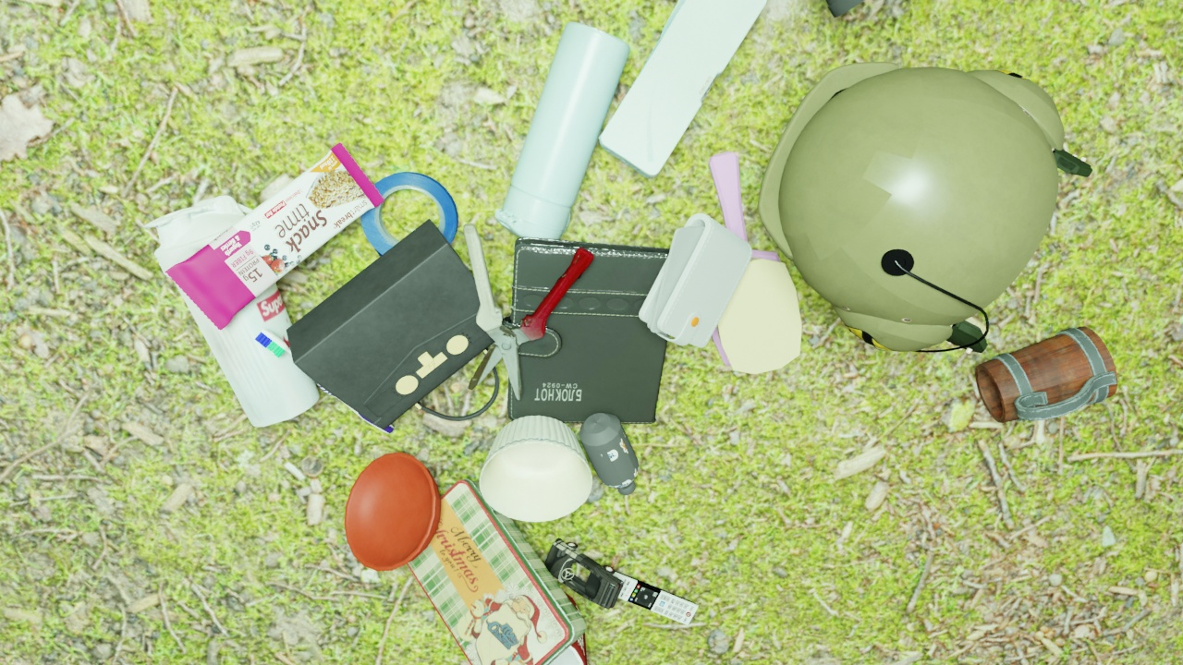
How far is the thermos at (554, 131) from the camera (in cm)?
81.0
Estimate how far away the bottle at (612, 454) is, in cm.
90.0
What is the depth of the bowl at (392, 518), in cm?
89.3
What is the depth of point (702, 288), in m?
0.77
